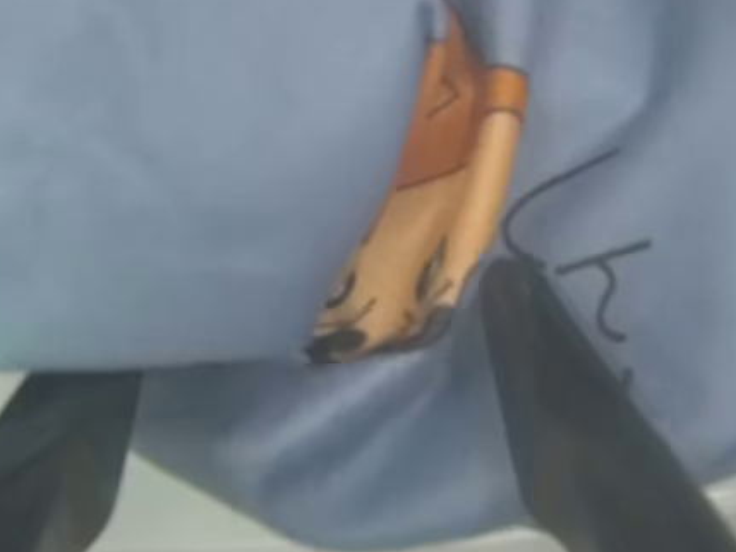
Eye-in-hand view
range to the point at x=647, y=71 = 0.085 m
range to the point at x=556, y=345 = 0.083 m
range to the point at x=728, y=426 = 0.085 m
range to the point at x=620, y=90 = 0.086 m
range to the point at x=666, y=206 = 0.085 m
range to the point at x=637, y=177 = 0.086 m
